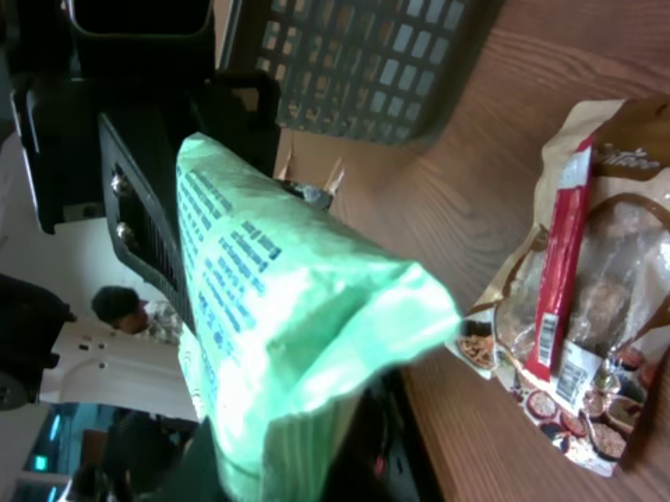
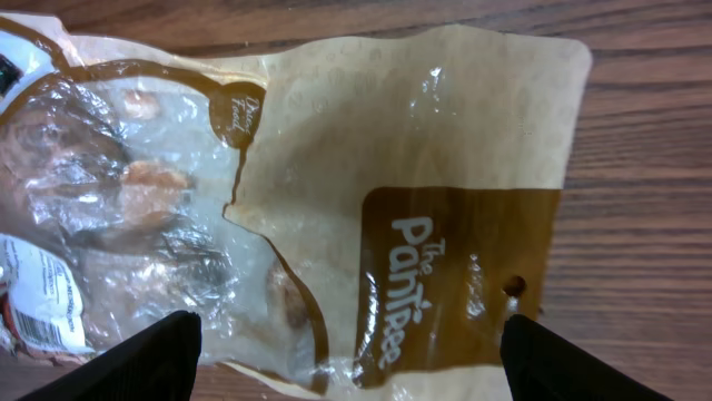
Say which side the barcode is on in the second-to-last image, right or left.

right

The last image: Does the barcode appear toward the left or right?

left

